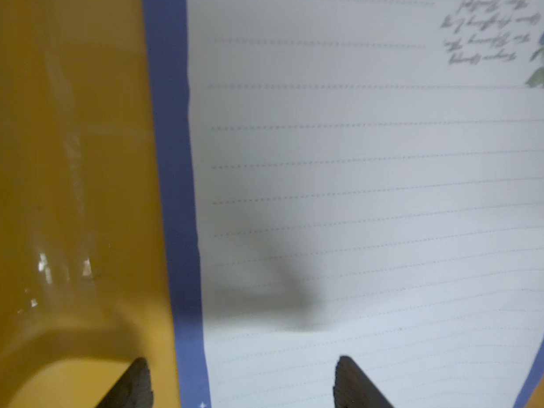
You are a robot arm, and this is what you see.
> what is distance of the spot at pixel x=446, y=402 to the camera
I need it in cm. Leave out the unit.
15
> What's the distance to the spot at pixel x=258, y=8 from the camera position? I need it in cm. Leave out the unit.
6
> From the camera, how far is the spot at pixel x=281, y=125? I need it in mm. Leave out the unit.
74
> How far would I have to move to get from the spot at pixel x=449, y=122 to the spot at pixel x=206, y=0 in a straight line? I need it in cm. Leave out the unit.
7
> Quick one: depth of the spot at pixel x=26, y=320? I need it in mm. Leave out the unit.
74
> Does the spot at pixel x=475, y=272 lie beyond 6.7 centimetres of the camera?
Yes
